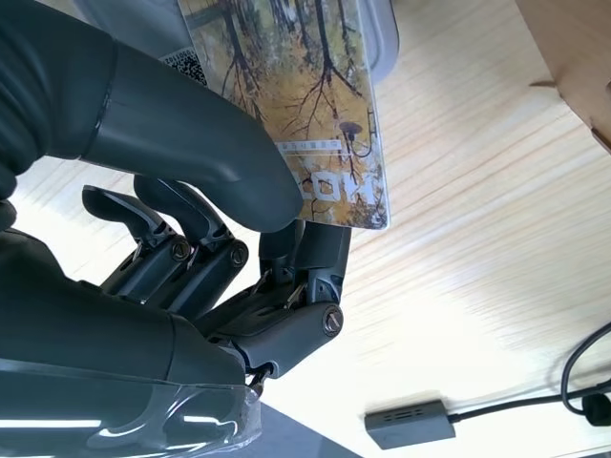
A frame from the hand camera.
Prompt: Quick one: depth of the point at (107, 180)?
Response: approx. 21.4 cm

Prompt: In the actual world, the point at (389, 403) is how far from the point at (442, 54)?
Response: approx. 29.9 cm

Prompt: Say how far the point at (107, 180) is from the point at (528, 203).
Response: approx. 22.0 cm

